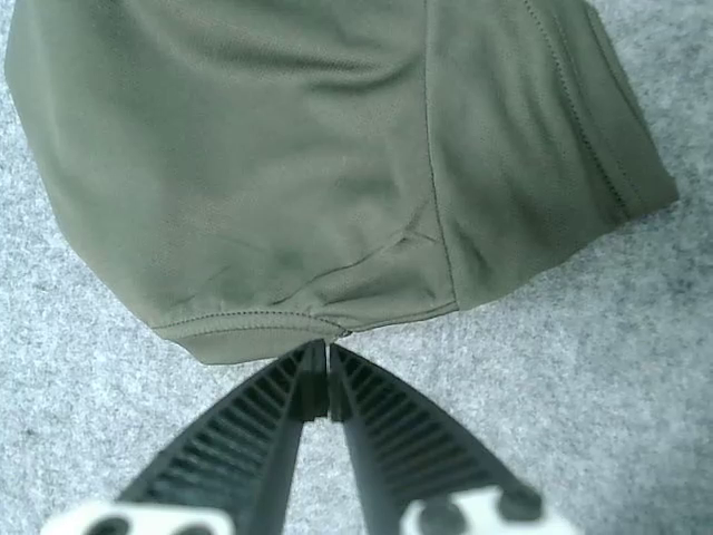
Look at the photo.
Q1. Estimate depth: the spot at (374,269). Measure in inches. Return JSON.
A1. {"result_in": 8.4}

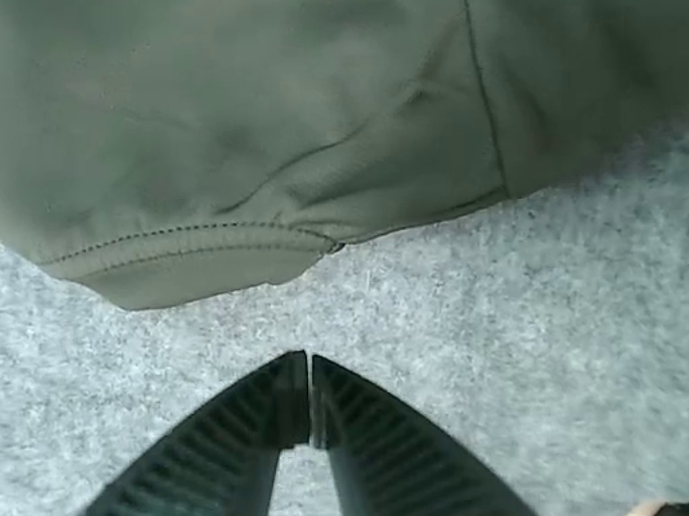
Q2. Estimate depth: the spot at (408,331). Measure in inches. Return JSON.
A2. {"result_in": 7.3}

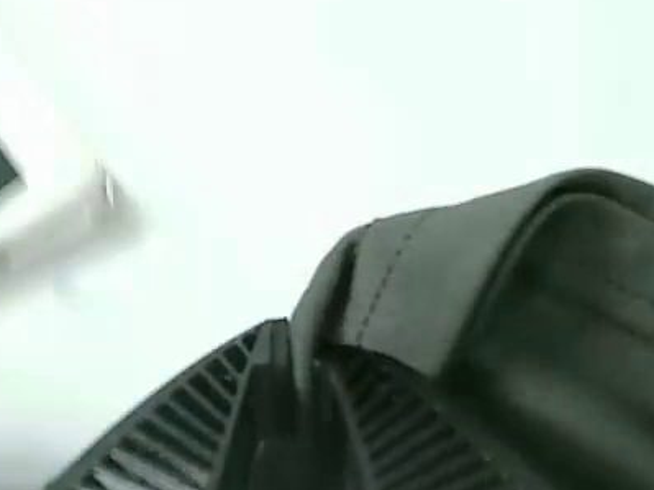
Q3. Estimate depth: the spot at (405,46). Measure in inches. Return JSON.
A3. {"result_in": 18.1}

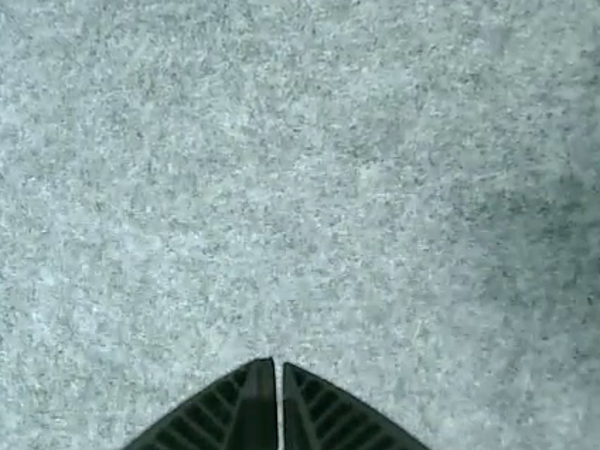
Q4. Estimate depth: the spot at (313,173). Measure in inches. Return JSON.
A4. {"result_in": 8.3}

